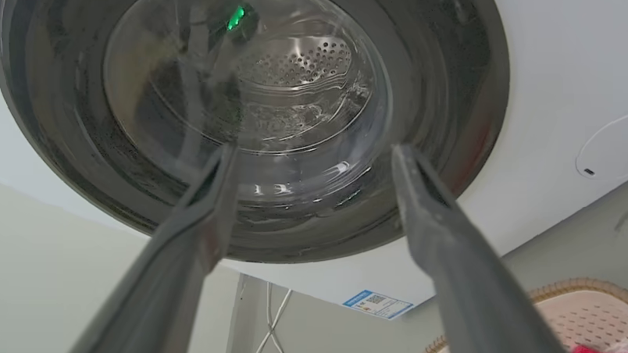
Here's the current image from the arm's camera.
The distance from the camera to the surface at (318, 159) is 50.3 centimetres.
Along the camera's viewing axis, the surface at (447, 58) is 33.1 centimetres out.
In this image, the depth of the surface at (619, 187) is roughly 52.7 centimetres.
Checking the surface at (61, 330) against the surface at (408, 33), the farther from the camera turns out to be the surface at (61, 330).
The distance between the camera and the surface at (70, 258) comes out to 122.4 centimetres.
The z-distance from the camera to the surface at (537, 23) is 34.3 centimetres.
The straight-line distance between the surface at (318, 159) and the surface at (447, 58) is 22.1 centimetres.
